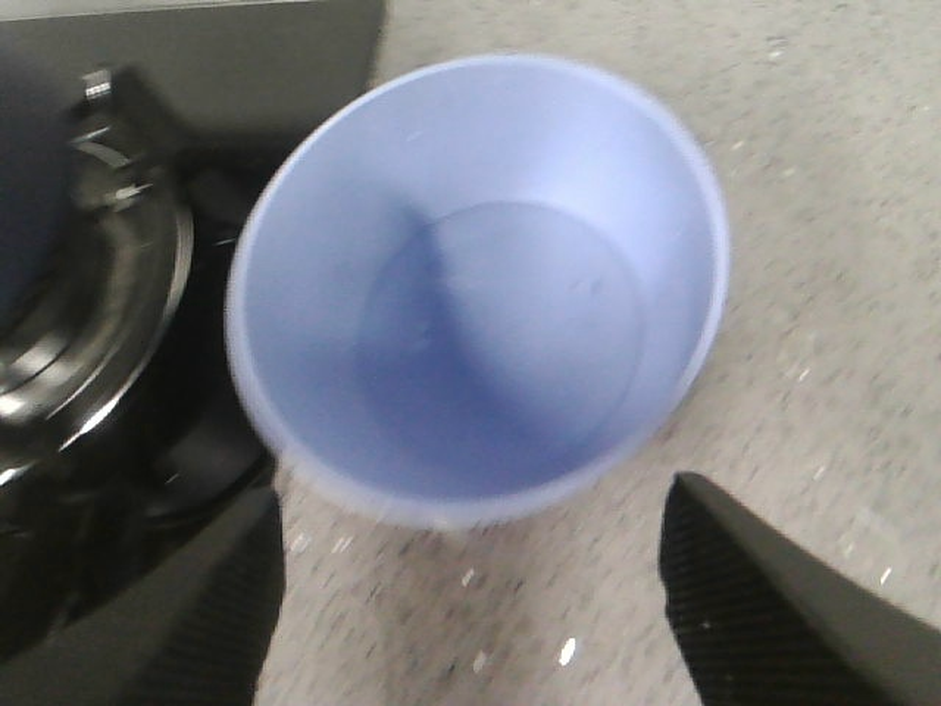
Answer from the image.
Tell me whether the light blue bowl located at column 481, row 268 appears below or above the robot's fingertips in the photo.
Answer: above
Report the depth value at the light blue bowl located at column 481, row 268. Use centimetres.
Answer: approx. 27.3 centimeters
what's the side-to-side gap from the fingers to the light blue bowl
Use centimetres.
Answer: right: 0.4 centimeters
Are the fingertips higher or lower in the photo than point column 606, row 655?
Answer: higher
